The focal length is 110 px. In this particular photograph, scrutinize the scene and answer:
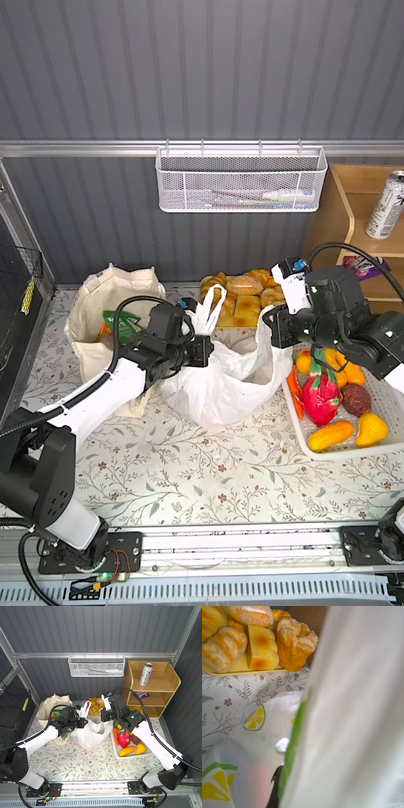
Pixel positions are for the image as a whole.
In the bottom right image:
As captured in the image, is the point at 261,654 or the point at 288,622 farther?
the point at 288,622

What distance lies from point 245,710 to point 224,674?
0.280 feet

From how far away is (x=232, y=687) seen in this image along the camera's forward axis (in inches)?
9.35

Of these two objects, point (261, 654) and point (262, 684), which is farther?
point (262, 684)

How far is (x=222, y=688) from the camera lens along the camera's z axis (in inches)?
8.82

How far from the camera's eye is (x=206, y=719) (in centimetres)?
19.1

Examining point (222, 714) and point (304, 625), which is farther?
point (304, 625)

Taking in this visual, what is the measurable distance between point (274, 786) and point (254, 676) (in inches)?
10.47

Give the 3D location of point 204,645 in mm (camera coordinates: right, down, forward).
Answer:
(-187, -110, 187)

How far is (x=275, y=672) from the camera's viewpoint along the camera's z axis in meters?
0.324

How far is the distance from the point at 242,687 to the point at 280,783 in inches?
9.42

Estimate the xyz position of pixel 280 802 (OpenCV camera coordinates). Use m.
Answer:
(-0.012, 0.048, 0.060)

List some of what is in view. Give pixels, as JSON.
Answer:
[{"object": "film", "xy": [367, 710]}]

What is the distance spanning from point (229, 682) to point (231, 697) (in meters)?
0.035

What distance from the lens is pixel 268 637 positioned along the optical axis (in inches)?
10.91

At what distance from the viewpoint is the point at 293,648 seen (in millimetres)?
284

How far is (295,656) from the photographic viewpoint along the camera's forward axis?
301 millimetres

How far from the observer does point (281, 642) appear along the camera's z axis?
287 mm
